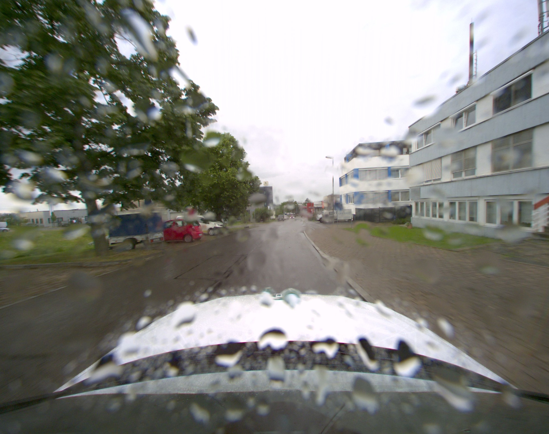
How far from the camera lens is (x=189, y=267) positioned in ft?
21.1

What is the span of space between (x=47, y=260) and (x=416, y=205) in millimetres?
25984

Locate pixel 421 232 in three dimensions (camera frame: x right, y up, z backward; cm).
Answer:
(1020, -115, -1462)

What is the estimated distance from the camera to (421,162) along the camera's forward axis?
19.0 m

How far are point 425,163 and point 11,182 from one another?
25.0 m

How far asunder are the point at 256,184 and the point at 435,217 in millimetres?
16799

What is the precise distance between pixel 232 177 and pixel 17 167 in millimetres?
11142

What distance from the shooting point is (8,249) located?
9151 millimetres

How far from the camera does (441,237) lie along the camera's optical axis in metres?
12.0

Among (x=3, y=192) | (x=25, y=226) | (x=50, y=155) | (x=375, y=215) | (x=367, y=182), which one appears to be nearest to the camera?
(x=50, y=155)

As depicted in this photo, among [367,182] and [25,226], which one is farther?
[25,226]

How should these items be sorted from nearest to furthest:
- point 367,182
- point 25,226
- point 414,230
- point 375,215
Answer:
point 414,230, point 375,215, point 367,182, point 25,226

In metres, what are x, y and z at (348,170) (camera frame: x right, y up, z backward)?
(11.04, 6.99, -32.28)

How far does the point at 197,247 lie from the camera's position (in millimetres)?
10593

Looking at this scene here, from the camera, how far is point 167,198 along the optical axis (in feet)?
35.5

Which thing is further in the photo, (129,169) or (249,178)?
(249,178)

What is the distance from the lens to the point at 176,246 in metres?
11.1

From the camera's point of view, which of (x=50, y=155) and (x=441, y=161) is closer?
(x=50, y=155)

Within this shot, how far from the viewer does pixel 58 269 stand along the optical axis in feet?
21.4

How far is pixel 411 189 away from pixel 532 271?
18737mm

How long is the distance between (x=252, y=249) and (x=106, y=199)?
242 inches

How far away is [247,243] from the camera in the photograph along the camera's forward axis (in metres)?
11.9

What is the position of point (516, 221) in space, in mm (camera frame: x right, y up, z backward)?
(12825, -288, -11047)
